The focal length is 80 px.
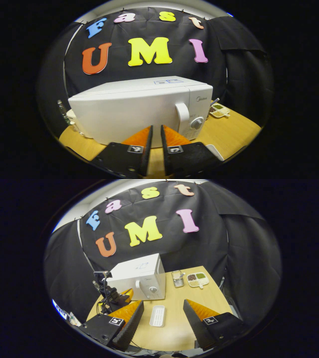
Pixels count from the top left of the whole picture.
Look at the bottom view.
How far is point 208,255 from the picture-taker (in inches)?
29.56

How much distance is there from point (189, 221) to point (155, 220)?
33.5cm

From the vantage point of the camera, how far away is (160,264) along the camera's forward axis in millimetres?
586

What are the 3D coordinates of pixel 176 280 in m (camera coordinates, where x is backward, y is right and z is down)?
(-0.598, 0.115, 0.089)

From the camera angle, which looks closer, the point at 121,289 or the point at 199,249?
the point at 121,289

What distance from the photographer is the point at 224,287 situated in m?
0.84

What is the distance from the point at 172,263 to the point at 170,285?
32.0 cm

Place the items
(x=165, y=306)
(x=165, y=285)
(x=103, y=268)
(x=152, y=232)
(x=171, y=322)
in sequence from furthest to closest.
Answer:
1. (x=103, y=268)
2. (x=152, y=232)
3. (x=165, y=285)
4. (x=165, y=306)
5. (x=171, y=322)

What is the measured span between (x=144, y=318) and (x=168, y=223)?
0.92 metres

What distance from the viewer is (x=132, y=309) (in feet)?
0.35

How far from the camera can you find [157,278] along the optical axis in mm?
427

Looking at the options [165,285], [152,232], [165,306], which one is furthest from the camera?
[152,232]

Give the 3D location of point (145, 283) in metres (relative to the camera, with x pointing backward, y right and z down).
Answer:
(-0.429, -0.088, 0.083)

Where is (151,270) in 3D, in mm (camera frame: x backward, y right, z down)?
(-424, -50, -3)

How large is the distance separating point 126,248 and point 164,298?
2.340 feet

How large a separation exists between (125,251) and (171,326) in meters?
0.90

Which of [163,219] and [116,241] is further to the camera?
[116,241]

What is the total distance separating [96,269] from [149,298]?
1.02 metres

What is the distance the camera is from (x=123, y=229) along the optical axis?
70.6 cm

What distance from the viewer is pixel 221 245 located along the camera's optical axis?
0.64m

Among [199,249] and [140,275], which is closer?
[140,275]

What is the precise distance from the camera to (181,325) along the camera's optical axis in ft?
1.01

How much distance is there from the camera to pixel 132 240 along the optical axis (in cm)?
77.4
